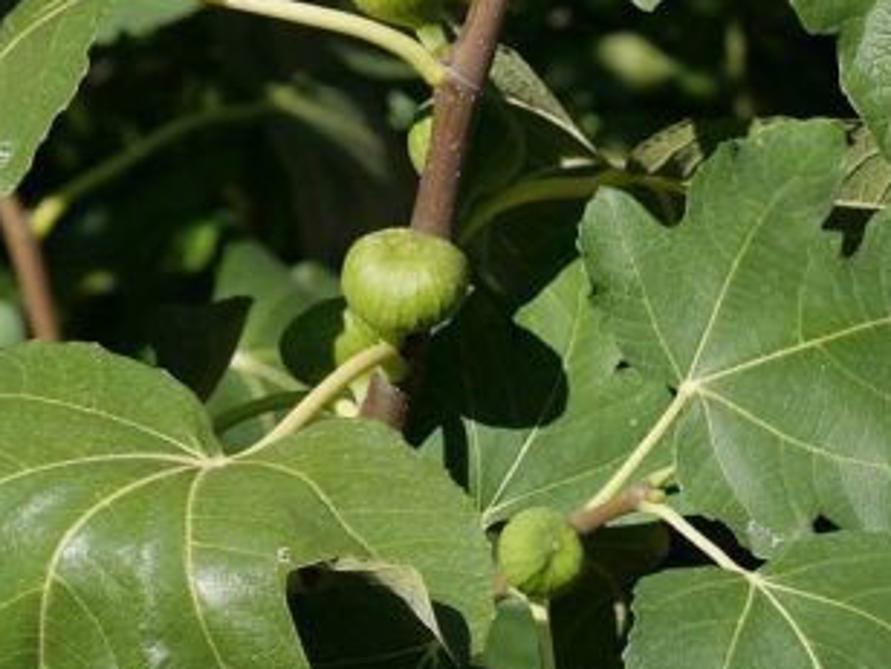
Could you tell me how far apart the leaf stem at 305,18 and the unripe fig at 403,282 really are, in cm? The distance is about 7.2 centimetres.
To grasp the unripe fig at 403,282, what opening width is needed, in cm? Best guess: 2.8 centimetres.
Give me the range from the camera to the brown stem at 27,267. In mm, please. Somewhere near 1291 millimetres.
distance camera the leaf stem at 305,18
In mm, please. Around 922 millimetres.
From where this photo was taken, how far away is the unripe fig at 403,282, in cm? Maybe 89.5 centimetres.
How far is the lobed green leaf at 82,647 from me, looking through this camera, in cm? Around 87.3 centimetres.
